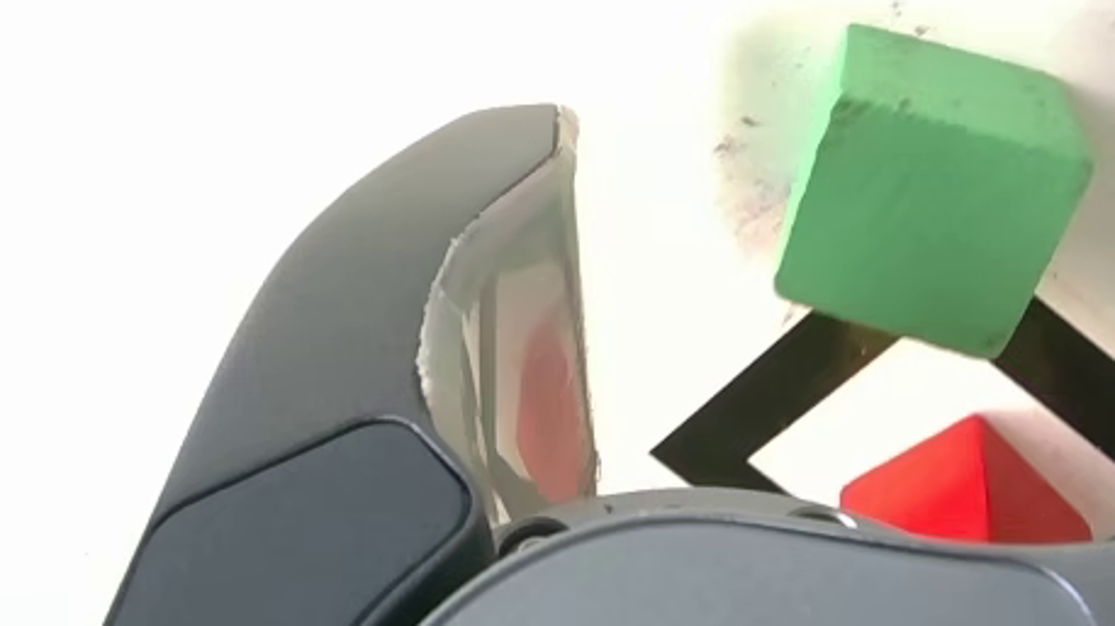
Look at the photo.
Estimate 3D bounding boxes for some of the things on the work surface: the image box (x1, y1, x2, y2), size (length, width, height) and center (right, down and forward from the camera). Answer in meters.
- green cube: [777, 24, 1093, 358]; [0.041, 0.041, 0.041]; [0.064, -0.025, 0.168] m

